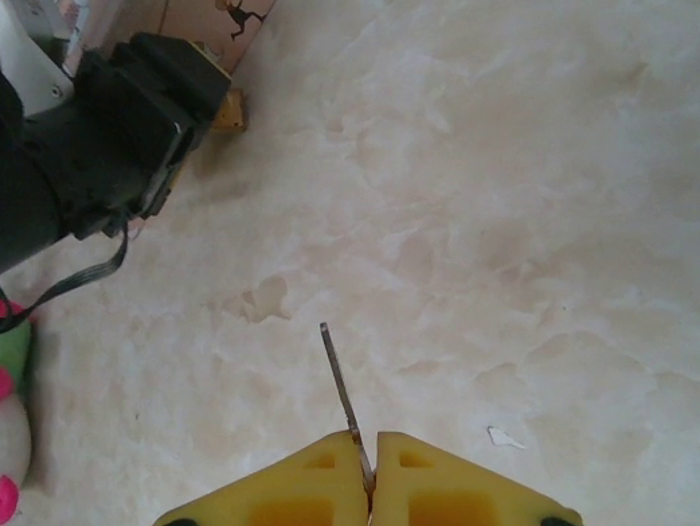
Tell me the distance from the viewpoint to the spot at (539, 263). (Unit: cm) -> I'd say 21.7 cm.
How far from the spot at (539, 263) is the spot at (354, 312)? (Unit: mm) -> The distance is about 100 mm.
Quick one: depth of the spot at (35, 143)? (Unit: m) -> Roughly 0.228 m from the viewpoint.
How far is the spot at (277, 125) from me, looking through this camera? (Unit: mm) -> 337 mm.
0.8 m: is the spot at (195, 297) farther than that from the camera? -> no
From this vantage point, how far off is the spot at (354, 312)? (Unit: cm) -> Roughly 27.6 cm.
